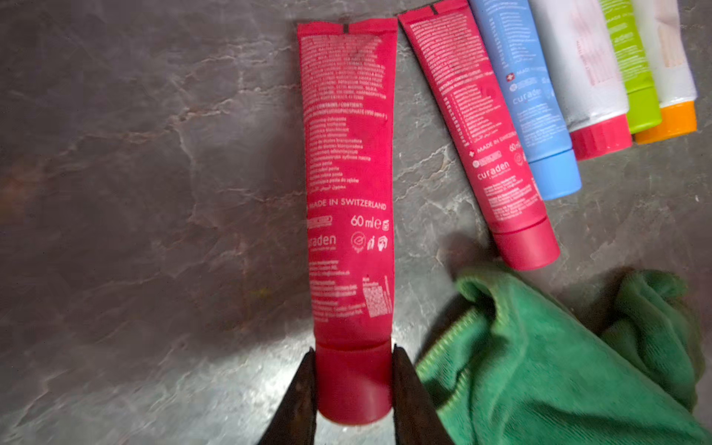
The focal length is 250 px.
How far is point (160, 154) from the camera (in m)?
0.111
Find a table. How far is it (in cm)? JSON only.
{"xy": [135, 193], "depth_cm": 10.9}
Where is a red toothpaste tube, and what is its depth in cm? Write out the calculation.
Pixel: (348, 172)
Edges: (347, 25), (347, 425)
Apparent size = 425 - 25 = 400 px
Real size ~ 15.3 cm
Distance from the camera = focal length * real size / apparent size = 250 * 15.3 / 400 = 9.6 cm
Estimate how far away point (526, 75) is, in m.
0.139
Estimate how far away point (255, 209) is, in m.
0.122
